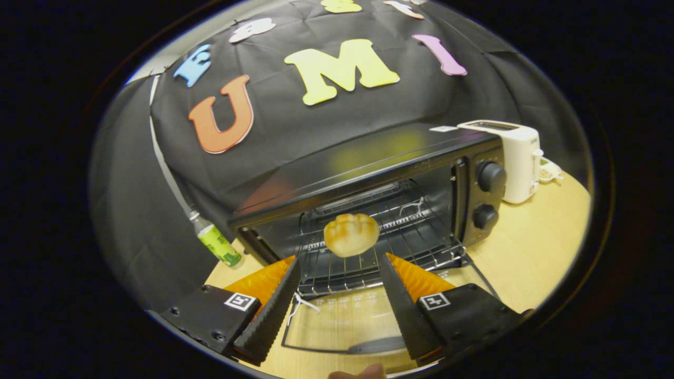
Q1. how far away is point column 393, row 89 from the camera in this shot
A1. Approximately 444 millimetres.

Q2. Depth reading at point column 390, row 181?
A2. Looks like 136 millimetres.

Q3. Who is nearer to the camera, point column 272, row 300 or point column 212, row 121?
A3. That's point column 272, row 300.

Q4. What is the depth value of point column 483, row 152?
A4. About 122 millimetres from the camera.

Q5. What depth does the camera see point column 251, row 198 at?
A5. Around 204 millimetres.

